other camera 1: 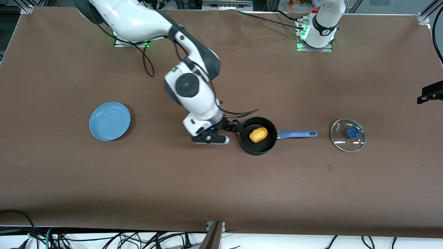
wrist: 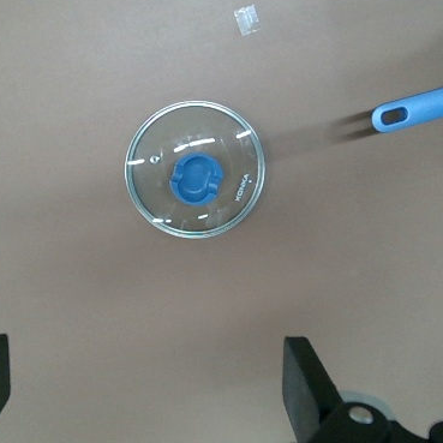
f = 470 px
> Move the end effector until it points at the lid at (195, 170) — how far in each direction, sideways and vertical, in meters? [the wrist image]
0.029 right / 0.030 up
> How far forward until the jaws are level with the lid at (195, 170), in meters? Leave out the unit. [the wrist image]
0.355
